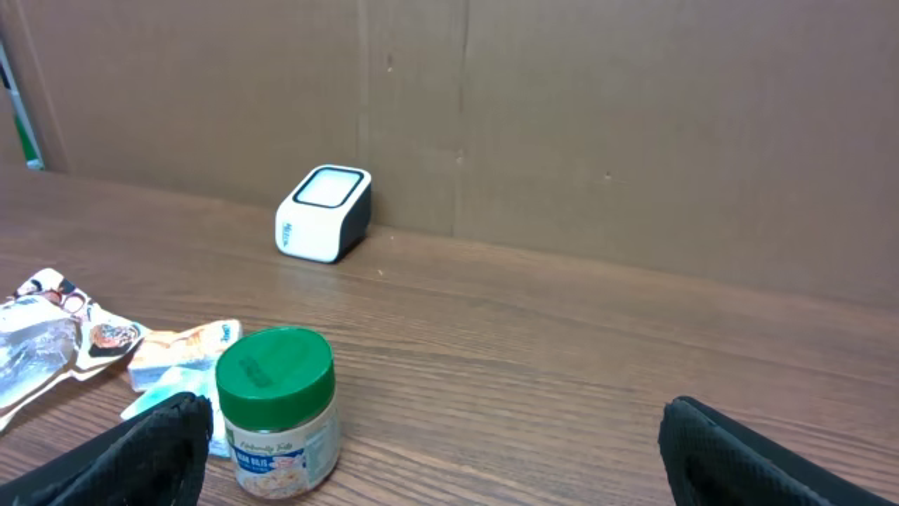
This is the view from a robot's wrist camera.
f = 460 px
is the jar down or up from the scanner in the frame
down
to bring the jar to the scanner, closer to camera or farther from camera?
farther
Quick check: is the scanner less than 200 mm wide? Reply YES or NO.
YES
